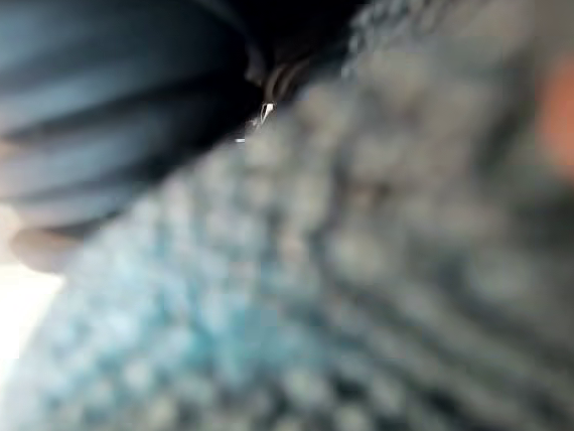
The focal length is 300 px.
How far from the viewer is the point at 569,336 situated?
26 millimetres

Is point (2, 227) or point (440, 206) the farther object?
point (2, 227)

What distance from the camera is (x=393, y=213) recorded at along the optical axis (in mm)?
33

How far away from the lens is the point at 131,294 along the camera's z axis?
0.113ft

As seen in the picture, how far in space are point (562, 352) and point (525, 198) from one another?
0.01 metres

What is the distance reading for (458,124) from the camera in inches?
1.28

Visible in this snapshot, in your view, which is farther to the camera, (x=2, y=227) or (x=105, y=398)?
(x=2, y=227)

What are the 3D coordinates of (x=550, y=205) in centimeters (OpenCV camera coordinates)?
(2.3, -0.1, 2.8)

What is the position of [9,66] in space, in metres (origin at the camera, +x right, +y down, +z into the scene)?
(-0.056, -0.030, 0.058)

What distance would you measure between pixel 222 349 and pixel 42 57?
2.68 inches

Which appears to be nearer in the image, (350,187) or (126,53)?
(350,187)

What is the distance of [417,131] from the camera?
0.03 metres

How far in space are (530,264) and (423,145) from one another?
0.049 ft

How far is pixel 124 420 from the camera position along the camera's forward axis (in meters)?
0.04

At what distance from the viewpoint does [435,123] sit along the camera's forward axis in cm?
3.3

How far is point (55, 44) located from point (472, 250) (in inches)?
3.17

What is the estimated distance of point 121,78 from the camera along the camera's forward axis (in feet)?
0.20

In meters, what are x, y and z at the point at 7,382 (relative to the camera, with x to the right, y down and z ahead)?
(-0.052, 0.031, 0.052)

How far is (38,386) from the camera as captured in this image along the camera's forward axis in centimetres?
5.8
